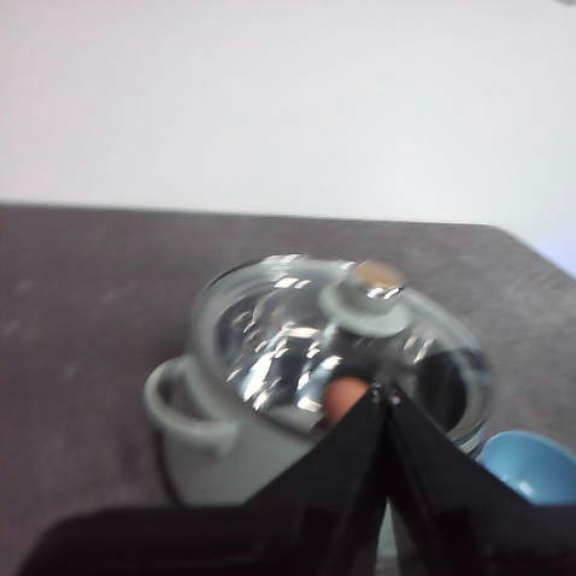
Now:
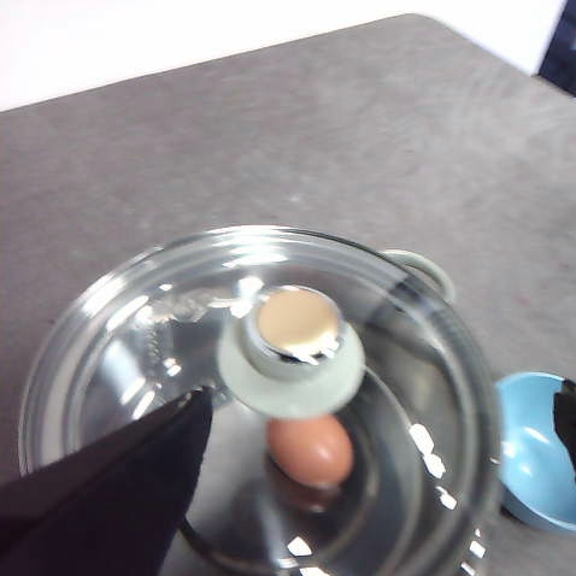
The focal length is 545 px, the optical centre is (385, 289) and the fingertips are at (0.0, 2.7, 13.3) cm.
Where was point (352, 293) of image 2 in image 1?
[415, 330]
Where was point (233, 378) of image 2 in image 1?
[329, 303]
